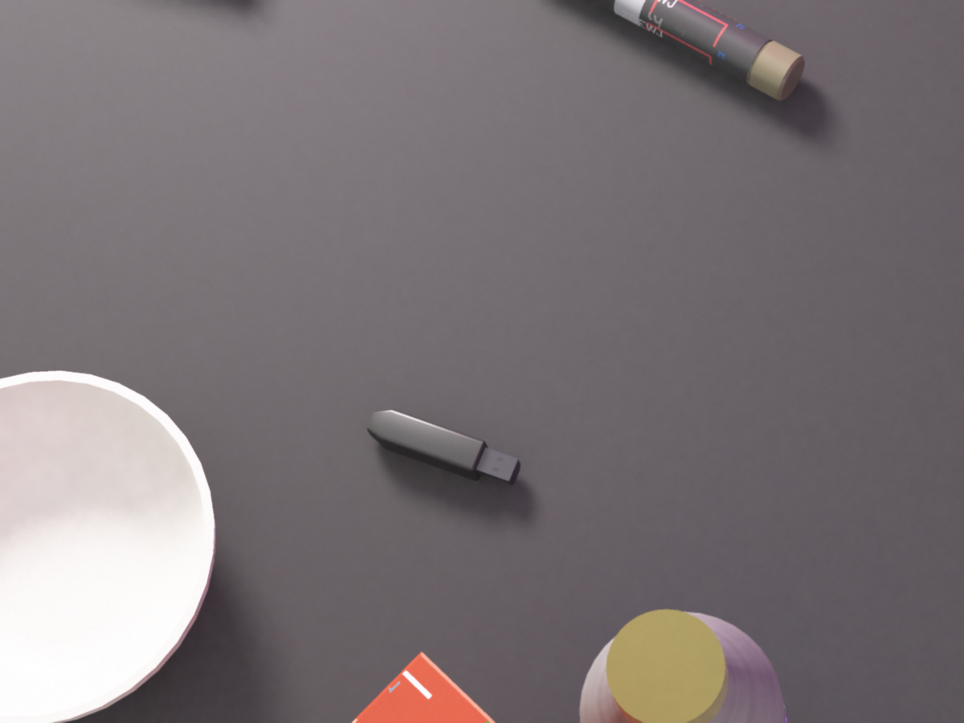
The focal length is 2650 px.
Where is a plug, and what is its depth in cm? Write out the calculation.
Location: (441, 447)
Edge pixels: (370, 422), (517, 474)
Size in the image = sqrt((517 - 370)**2 + (474 - 422)**2) = 156 px
Real size ~ 5.2 cm
Distance = focal length * real size / size in the image = 2650 * 5.2 / 156 = 88.3 cm
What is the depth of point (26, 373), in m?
0.86
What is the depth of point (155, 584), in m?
0.86
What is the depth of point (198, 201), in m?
0.91
